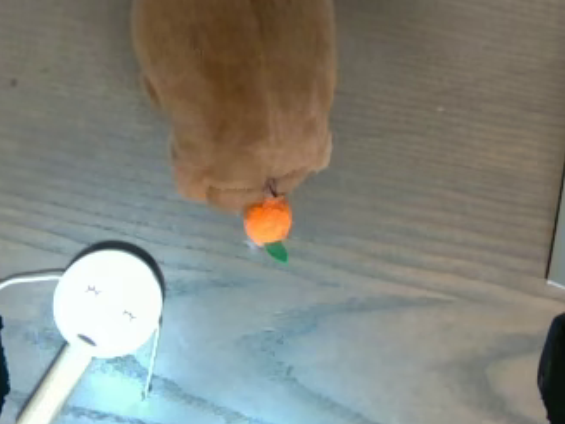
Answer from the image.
**Determine whether the gripper lies to the right or left of the brown plush toy at 232,16 in image coordinates.**
right

**Which way in the image, up or down, should the robot move the small orange tuft at 270,213 to put it at the brown plush toy at 232,16?**
up

